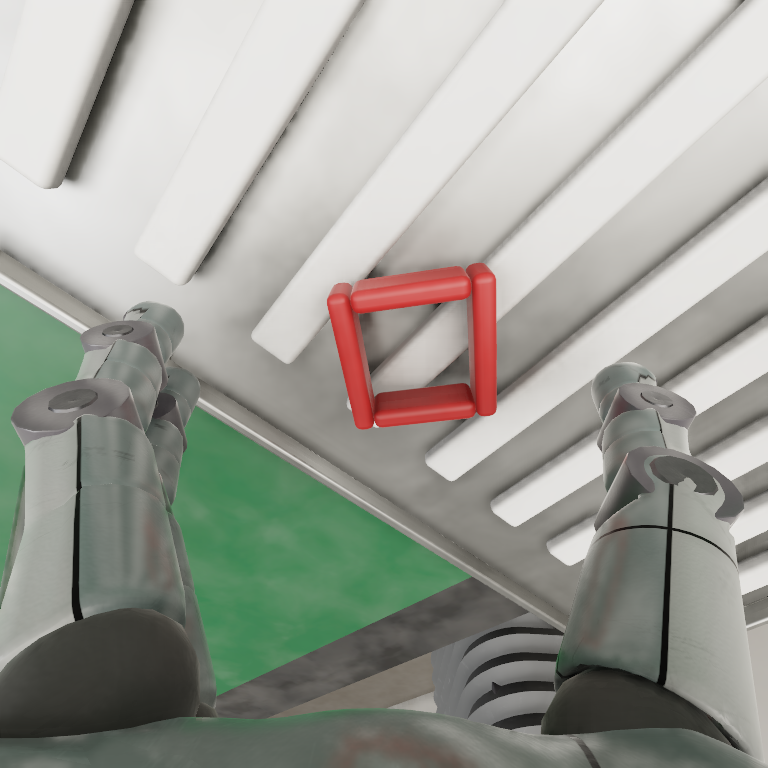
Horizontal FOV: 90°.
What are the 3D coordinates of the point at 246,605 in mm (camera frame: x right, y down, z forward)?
(-98, 159, 276)

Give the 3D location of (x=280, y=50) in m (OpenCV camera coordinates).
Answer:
(-0.029, -0.093, 0.108)

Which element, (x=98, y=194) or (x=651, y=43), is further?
(x=98, y=194)

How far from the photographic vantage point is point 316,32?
10.5cm

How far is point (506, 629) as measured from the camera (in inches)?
21.72

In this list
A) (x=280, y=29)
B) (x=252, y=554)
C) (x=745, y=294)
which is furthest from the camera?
(x=252, y=554)

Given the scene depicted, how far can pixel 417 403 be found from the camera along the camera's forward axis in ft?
0.493

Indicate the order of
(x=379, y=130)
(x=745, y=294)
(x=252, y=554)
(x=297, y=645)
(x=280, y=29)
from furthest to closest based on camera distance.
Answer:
(x=297, y=645)
(x=252, y=554)
(x=745, y=294)
(x=379, y=130)
(x=280, y=29)

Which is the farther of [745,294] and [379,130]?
[745,294]

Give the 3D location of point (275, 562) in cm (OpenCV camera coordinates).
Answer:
(-7.0, 11.6, 25.0)

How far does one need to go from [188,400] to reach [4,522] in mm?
218

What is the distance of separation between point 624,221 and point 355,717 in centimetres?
16.2

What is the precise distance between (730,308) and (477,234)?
10.7 cm

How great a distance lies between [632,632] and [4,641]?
0.071 meters

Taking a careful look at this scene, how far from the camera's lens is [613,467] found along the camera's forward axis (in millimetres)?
89

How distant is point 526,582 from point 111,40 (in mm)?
315

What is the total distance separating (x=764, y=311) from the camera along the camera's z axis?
0.505ft

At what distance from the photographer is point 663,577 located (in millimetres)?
56

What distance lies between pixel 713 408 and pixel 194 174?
0.766ft

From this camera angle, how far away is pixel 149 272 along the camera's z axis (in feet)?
0.496

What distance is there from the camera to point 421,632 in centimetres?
28.9

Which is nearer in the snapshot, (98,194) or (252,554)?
(98,194)

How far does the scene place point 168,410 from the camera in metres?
0.108
